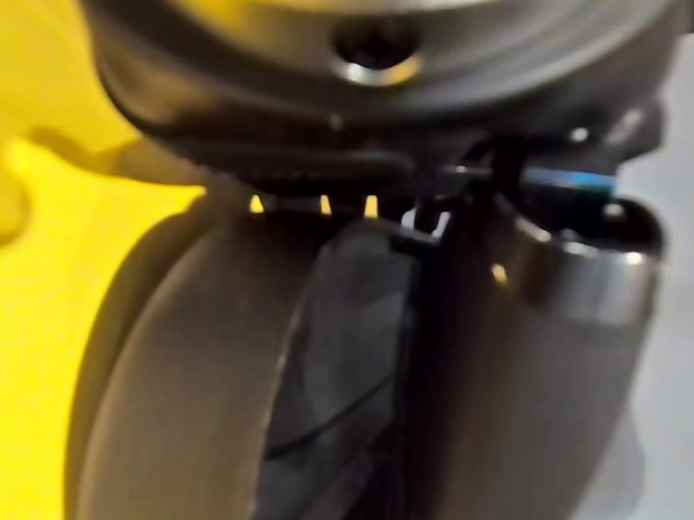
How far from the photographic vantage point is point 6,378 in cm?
6.7

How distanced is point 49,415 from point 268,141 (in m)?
0.077

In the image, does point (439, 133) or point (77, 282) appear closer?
point (439, 133)

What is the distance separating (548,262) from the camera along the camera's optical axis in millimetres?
43

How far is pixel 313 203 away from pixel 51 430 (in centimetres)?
8.1

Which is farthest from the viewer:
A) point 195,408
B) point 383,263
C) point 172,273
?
point 383,263

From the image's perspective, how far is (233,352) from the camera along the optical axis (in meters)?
0.068

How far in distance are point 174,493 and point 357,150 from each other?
2.67 inches

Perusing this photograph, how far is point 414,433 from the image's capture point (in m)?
0.068

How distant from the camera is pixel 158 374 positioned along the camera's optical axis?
0.224ft

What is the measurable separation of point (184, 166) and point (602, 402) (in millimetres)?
113

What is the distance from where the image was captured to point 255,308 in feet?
0.247

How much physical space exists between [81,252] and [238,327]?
0.043m

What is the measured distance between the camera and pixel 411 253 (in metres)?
0.103

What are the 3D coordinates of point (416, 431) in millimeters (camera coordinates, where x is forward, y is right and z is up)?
(67, 14, -35)

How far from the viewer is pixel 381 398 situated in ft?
0.391

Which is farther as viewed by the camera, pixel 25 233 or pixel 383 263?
pixel 383 263

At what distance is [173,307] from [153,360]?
0.013m

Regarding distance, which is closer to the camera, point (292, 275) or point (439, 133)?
point (439, 133)

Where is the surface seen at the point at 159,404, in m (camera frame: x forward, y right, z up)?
(0.065, -0.036, -0.028)

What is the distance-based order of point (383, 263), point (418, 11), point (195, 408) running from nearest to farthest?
point (418, 11) → point (195, 408) → point (383, 263)

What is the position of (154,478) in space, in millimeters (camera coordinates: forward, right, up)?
(60, -35, -40)

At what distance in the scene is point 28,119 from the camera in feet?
0.233
